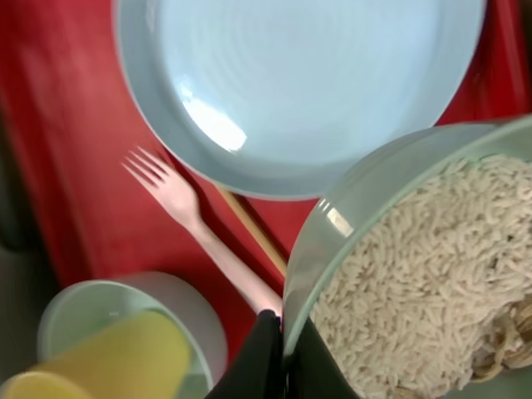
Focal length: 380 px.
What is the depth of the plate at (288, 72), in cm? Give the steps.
True size ≈ 17.0 cm
Edges: (130, 89), (455, 89)
Size in pixels = 455 − 130 = 325 px
Distance = focal length × true size / size in pixels = 380 × 17.0 / 325 = 19.9 cm
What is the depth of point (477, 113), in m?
0.186
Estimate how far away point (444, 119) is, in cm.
19.1
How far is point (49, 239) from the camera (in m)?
0.263
